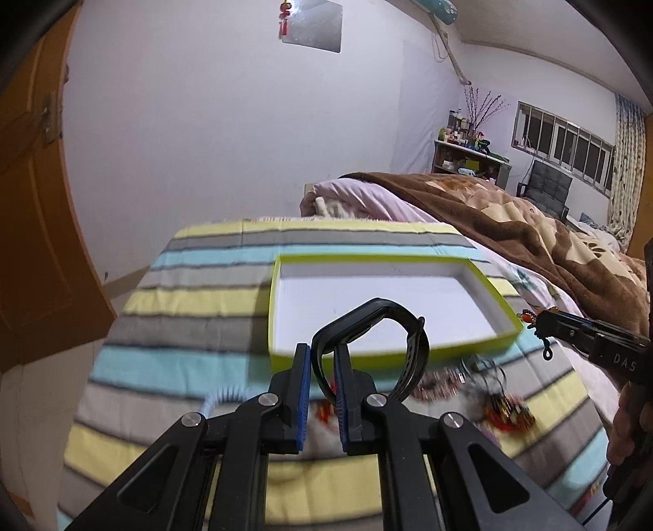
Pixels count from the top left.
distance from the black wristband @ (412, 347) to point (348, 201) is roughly 64.2 centimetres
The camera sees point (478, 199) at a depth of 77.3 centimetres.
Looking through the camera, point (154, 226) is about 100.3 centimetres away.
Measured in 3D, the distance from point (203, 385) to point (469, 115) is 300.8 centimetres.
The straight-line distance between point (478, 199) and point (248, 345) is 93.1 centimetres.
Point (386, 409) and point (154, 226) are 130.5 centimetres apart.
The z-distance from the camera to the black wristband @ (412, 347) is 12.6 centimetres.
